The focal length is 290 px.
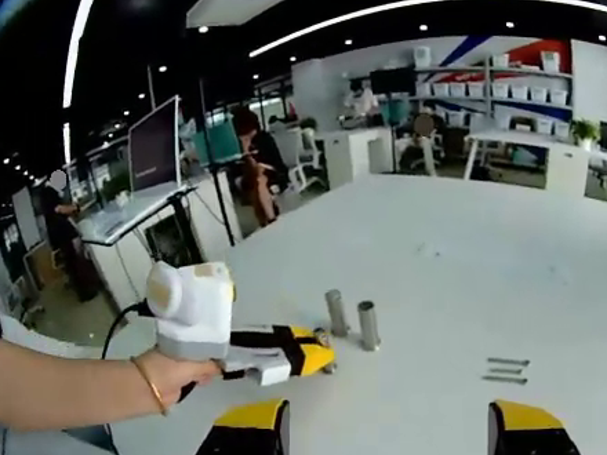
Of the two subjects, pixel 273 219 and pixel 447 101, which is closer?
pixel 273 219

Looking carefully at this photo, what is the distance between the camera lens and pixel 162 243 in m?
2.381

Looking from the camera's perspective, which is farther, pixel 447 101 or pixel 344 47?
pixel 344 47

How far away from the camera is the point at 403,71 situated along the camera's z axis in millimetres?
3380

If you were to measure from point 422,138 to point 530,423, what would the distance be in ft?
15.405

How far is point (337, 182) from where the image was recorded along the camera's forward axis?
3.683 metres

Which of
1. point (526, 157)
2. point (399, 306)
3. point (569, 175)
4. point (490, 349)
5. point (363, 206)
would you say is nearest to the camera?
point (490, 349)

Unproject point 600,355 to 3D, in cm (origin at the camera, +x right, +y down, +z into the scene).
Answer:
(35.3, 14.3, 18.8)

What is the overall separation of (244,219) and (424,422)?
2503mm

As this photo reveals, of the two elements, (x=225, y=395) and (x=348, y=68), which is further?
(x=348, y=68)

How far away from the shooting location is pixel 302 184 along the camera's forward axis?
281.9 cm

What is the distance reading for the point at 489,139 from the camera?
2320 mm

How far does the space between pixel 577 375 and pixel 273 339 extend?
1.136ft

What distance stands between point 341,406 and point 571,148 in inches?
118.59

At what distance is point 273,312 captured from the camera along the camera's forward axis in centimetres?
44.2

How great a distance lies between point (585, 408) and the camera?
14.5cm

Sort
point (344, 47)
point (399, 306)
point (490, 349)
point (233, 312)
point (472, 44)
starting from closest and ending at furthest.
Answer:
point (490, 349)
point (399, 306)
point (233, 312)
point (472, 44)
point (344, 47)

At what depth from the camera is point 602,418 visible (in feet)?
0.403

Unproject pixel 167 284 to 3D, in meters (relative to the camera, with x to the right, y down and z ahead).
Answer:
(-0.100, 0.036, 0.193)

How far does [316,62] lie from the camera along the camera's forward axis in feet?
17.919

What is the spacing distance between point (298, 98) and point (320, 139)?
2.779 metres

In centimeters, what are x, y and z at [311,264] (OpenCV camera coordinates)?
(1.4, 7.0, 56.0)

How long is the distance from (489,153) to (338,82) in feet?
10.962
